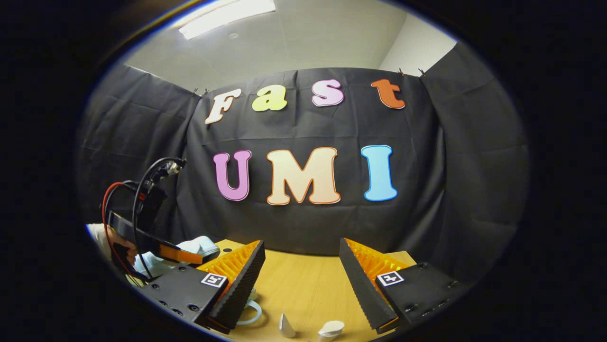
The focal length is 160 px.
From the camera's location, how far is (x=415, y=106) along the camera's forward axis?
645 millimetres

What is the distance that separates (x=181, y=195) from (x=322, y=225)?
1000 mm

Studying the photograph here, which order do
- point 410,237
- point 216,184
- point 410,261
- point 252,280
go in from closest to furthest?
point 252,280, point 410,261, point 410,237, point 216,184

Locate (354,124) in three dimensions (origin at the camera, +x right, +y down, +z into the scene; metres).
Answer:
(0.272, -0.314, 0.749)

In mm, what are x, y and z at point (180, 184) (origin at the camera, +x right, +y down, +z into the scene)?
(-902, 77, 830)

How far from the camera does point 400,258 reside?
548mm

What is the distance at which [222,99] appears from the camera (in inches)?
35.97

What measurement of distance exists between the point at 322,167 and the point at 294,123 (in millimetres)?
326

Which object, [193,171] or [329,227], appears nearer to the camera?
[329,227]

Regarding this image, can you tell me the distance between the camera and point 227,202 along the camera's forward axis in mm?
805

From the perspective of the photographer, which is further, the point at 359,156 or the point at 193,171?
the point at 193,171

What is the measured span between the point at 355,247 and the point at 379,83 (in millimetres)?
1053

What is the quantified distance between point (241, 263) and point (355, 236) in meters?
0.721

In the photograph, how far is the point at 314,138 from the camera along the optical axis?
778mm

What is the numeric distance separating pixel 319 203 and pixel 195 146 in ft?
3.154

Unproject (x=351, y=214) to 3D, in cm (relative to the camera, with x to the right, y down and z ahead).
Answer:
(23.2, 22.1, 69.5)

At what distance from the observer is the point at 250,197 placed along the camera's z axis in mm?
786

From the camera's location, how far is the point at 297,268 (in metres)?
0.601

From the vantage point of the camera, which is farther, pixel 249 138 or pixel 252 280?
pixel 249 138

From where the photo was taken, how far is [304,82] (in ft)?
2.697

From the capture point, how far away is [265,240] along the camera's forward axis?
2.570ft

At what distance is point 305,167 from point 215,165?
57.7 cm

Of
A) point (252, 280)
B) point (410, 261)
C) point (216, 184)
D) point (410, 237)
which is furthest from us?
point (216, 184)
